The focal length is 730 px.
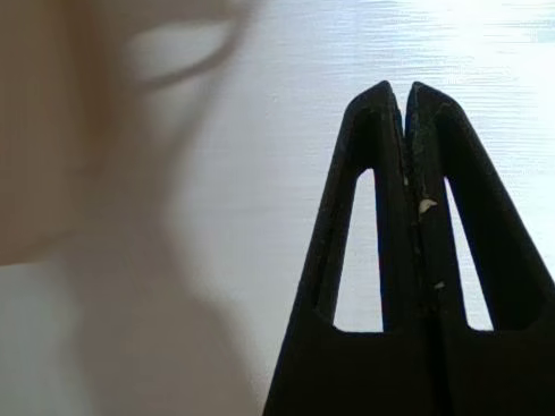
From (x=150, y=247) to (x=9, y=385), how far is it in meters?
0.132

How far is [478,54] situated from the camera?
39.5 cm

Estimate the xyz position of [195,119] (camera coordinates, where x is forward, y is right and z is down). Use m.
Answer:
(0.413, -0.045, -0.050)

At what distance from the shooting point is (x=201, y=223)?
1.435 ft

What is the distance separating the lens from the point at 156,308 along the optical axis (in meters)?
0.460

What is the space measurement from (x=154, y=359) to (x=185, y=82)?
17.9 centimetres

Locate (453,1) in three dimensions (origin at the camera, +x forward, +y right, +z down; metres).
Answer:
(0.384, 0.096, -0.113)

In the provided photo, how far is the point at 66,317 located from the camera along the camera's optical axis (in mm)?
463

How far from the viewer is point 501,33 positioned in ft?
1.280

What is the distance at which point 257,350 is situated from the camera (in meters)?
0.472

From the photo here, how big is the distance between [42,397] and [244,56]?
0.833 ft

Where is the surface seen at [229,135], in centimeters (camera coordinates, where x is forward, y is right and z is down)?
(41.6, -2.6, -4.2)

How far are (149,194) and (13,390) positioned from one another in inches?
6.30

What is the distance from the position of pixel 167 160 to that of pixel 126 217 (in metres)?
0.043

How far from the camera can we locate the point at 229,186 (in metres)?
0.428

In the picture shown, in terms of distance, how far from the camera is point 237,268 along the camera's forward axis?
449 mm

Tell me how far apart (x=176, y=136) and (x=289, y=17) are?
9.3 centimetres

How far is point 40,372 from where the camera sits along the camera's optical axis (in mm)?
478
